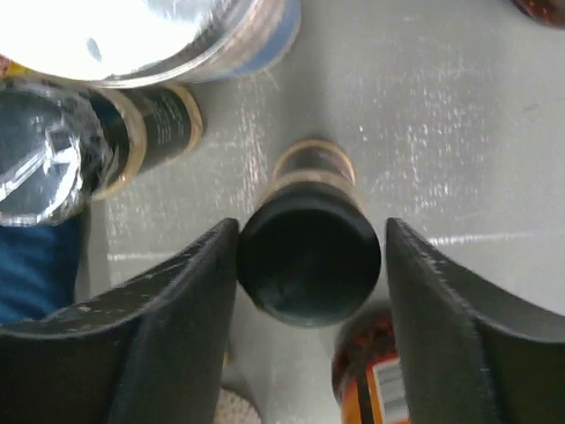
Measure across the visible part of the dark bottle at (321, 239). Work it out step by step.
Real size ≈ 3.7 cm
Edges: (258, 207), (379, 270)
Size in pixels = √((379 - 258)² + (270 - 207)²) = 136 px
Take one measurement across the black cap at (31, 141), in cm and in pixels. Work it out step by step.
Real size ≈ 3.9 cm
Edges: (31, 79), (31, 224)
Size in pixels = 224 - 79 = 145 px
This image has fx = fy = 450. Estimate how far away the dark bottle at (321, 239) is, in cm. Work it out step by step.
Depth = focal length × real size / size in pixels = 450 × 3.7 / 136 = 12.2 cm
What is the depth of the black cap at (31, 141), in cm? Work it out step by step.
Depth = focal length × real size / size in pixels = 450 × 3.9 / 145 = 12.1 cm
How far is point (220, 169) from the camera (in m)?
0.228
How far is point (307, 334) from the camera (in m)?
0.247
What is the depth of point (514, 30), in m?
0.215
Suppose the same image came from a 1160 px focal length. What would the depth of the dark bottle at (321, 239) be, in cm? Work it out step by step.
Depth = focal length × real size / size in pixels = 1160 × 3.7 / 136 = 31.6 cm
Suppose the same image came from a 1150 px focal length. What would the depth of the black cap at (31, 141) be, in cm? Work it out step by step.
Depth = focal length × real size / size in pixels = 1150 × 3.9 / 145 = 30.9 cm
